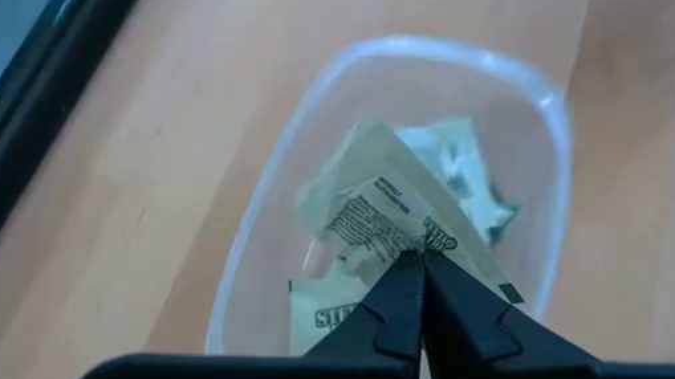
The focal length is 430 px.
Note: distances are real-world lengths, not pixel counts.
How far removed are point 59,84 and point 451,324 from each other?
0.24 m

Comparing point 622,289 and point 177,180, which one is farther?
point 177,180

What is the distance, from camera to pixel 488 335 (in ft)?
0.20

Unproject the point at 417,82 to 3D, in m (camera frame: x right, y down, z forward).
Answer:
(0.037, -0.049, 0.195)

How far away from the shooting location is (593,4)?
0.20m

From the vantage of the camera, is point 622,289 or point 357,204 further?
point 622,289

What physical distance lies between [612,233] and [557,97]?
64mm

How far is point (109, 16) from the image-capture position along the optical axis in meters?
0.24

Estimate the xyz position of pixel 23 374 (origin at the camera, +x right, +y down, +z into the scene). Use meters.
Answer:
(-0.129, 0.077, 0.184)

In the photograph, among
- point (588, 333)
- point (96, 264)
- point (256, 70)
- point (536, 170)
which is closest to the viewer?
point (588, 333)

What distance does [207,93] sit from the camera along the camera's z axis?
21.6 cm

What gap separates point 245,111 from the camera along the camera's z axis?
209 millimetres

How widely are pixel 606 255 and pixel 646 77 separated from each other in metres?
0.08

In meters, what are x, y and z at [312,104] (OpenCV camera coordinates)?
(-0.011, -0.039, 0.196)

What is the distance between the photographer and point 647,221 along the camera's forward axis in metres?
0.16

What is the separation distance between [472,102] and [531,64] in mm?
34

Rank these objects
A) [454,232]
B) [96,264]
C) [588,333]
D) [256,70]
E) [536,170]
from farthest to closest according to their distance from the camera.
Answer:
1. [256,70]
2. [96,264]
3. [536,170]
4. [588,333]
5. [454,232]

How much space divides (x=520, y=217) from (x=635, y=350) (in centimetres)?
6.2

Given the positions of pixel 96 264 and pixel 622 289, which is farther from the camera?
pixel 96 264

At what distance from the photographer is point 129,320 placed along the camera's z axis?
184mm

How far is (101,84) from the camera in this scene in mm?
228

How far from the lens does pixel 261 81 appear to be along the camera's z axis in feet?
0.70

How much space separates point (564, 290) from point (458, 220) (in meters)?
0.08
